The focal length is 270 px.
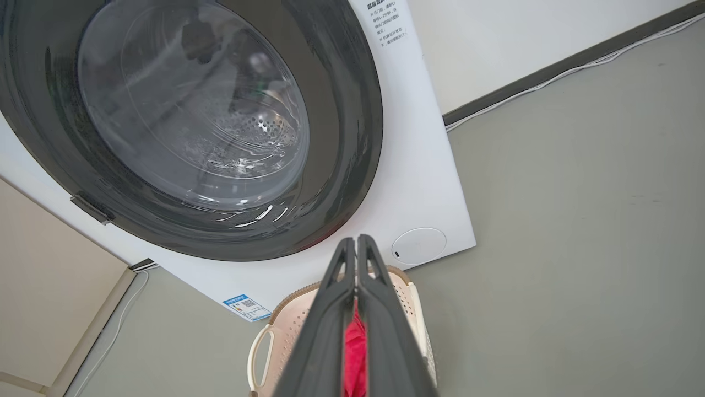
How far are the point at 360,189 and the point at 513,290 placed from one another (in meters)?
0.329

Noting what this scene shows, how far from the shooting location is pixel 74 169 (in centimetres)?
37.8

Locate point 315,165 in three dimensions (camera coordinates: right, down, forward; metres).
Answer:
(-0.052, -0.046, 0.382)

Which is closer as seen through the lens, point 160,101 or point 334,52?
point 334,52

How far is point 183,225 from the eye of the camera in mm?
460

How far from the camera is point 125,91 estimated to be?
354mm

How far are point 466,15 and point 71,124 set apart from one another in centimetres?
84.4

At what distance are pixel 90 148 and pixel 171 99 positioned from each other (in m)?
0.142

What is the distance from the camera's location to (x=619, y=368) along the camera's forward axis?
33.2 centimetres

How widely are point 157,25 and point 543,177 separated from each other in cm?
71.5

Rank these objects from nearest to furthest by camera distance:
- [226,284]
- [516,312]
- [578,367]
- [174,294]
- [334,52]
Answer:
[334,52] → [578,367] → [516,312] → [226,284] → [174,294]

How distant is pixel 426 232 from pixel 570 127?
454mm

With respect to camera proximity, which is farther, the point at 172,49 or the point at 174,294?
the point at 174,294

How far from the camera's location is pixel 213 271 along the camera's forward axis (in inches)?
22.35

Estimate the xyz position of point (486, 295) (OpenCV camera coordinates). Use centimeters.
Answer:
(24.4, 17.9, 48.5)

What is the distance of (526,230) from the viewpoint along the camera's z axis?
1.713 ft

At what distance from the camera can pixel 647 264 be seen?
387 millimetres

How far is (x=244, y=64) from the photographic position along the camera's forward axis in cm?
34.9

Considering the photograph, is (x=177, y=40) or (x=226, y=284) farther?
(x=226, y=284)

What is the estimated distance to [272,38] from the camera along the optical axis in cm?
27.9

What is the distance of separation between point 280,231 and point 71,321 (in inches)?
44.56

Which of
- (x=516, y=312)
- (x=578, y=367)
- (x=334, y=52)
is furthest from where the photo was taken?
(x=516, y=312)

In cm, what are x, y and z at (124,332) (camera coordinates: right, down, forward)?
(-88.1, 52.0, 99.0)
